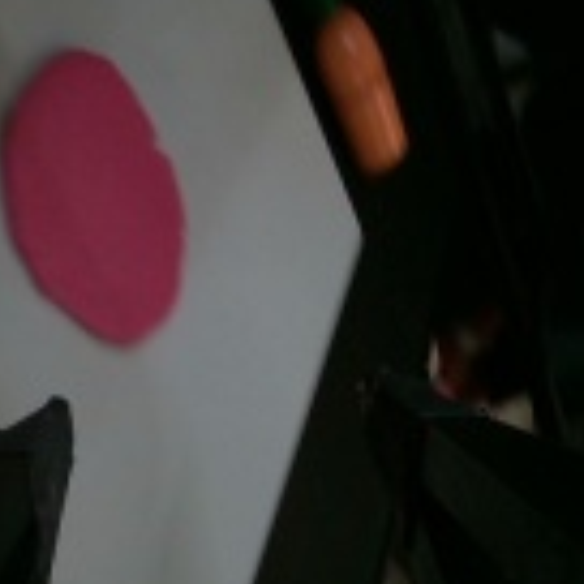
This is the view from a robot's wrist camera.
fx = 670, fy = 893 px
Of the spot at (6, 255) and the spot at (191, 431), the one nearer the lens is the spot at (6, 255).
Along the camera's viewing axis, the spot at (276, 135) is 32.7 cm out.
The spot at (2, 225) sits 19.0 cm from the camera.
